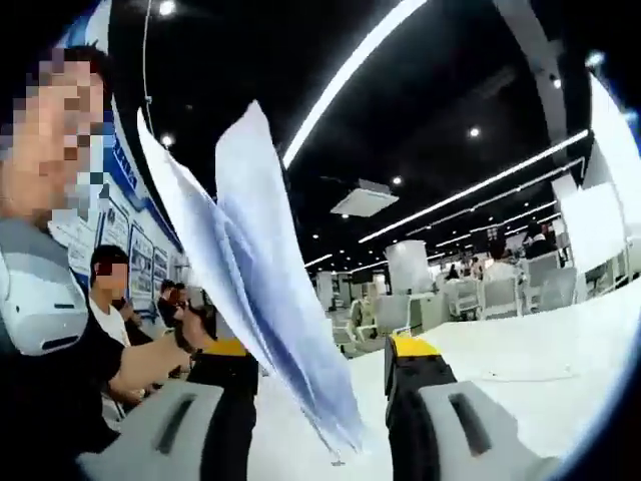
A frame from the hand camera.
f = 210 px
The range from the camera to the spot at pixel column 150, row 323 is 2.2 metres.
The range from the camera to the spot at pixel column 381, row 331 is 2.4 metres.
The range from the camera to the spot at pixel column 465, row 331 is 0.7 metres.
